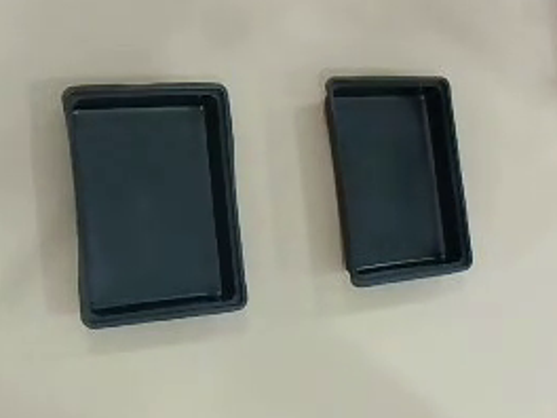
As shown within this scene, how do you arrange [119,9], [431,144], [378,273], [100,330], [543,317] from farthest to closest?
[543,317]
[431,144]
[378,273]
[119,9]
[100,330]

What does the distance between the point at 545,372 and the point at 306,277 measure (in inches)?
12.46

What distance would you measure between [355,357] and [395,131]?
0.220m

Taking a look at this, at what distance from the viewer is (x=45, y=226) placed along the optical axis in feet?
1.934

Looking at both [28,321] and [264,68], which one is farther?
[264,68]

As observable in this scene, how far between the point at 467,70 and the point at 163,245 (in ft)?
1.227

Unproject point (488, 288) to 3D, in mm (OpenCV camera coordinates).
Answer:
(219, 78, 766)

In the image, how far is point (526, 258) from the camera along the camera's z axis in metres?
0.792

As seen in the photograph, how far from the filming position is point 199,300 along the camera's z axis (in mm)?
623

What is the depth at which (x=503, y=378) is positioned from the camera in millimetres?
769

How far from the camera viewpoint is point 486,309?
765 millimetres

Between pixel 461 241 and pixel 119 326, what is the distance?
1.120ft

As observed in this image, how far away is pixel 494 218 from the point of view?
77.6 centimetres

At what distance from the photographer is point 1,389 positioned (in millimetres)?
563

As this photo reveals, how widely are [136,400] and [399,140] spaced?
0.350 metres

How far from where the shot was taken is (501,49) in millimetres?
799

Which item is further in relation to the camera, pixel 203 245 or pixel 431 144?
pixel 431 144

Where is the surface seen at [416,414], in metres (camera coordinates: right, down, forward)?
(0.138, 0.200, 0.721)

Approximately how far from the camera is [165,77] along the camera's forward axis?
641 millimetres

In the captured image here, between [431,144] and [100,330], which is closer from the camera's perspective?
[100,330]

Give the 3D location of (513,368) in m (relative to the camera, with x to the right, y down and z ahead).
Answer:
(0.254, 0.165, 0.775)

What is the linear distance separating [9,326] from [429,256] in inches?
15.77

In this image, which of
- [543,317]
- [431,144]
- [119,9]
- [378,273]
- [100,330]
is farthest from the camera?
[543,317]
